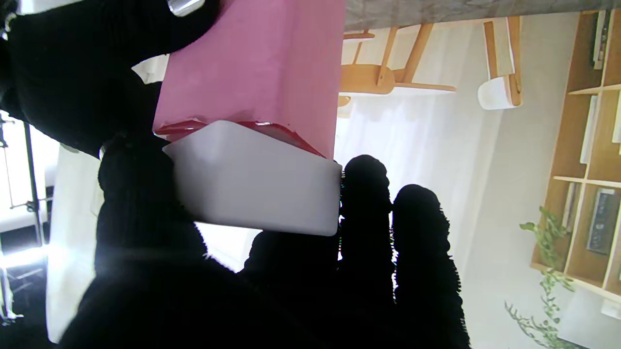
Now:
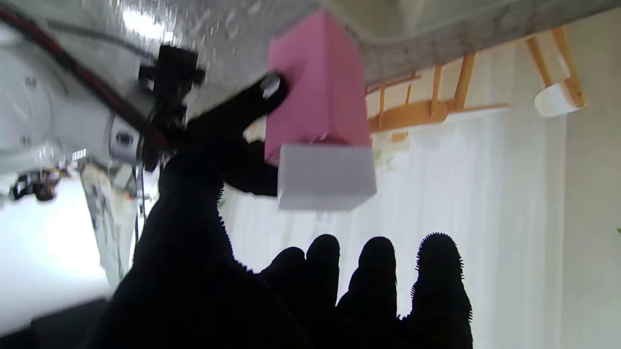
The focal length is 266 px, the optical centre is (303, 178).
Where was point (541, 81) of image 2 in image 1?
[488, 70]
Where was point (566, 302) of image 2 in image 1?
[465, 282]
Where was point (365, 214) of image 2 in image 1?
hidden
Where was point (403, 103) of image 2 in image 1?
[351, 63]
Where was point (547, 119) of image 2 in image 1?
[485, 112]
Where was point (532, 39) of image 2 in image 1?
[490, 22]
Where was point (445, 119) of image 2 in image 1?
[391, 91]
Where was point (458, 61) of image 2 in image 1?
[415, 28]
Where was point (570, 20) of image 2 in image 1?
[529, 12]
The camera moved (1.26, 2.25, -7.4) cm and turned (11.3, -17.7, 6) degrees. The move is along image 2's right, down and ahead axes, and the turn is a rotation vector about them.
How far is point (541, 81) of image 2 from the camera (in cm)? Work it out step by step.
Match in image 1: (488, 70)
Lens distortion: small
Corrected for the turn = (488, 70) rotated by (-11.3, 17.7, -6) degrees = (610, 76)
Disparity in x = 610 - 541 = 69 px
Pixels from centre = 610 - 303 = 307 px
Depth = (focal length · move right - pixels from centre · move ahead) / disparity = (266 · 1.26 - 307 · (-7.4)) / 69 = (335.16 - (-2271.8)) / 69 = 2606.96 / 69 = 37.8 cm
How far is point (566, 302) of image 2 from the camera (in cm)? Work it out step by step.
Match in image 1: (465, 282)
Lens distortion: small
Corrected for the turn = (465, 282) rotated by (-11.3, 17.7, -6) degrees = (664, 366)
Disparity in x = 664 - 566 = 98 px
Pixels from centre = 664 - 303 = 361 px
Depth = (focal length · move right - pixels from centre · move ahead) / disparity = (266 · 1.26 - 361 · (-7.4)) / 98 = (335.16 - (-2671.4)) / 98 = 3006.56 / 98 = 30.7 cm
